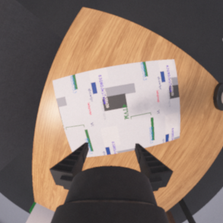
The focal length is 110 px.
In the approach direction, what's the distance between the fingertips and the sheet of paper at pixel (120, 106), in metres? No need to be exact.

0.11

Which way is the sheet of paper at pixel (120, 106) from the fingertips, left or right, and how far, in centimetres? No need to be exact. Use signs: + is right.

+2

